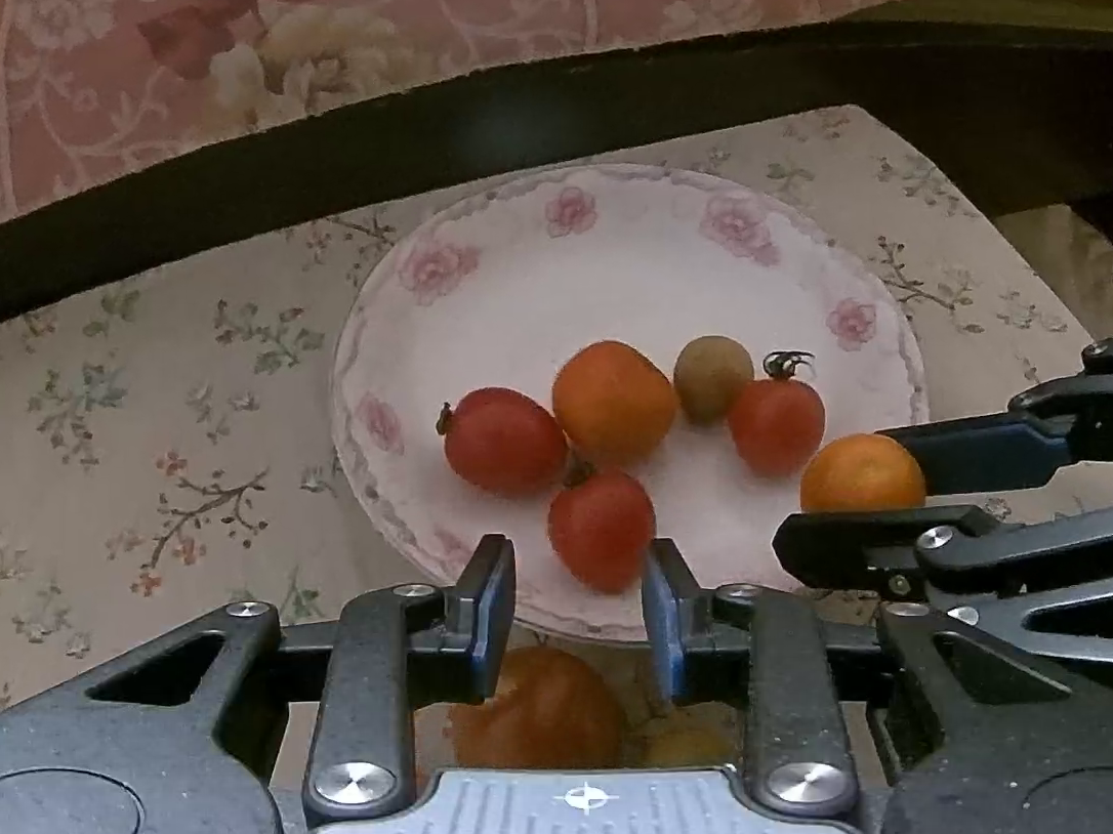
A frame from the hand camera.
If you crop this photo a little at a time from the bottom edge, which of the red cherry tomato at (504, 444) or the large red-brown fruit at (549, 716) gets cut off first?
the large red-brown fruit
Counting pixel rows from the top of the image, which of the large red-brown fruit at (549, 716) or the red cherry tomato at (504, 444) has the higher row index?
the large red-brown fruit
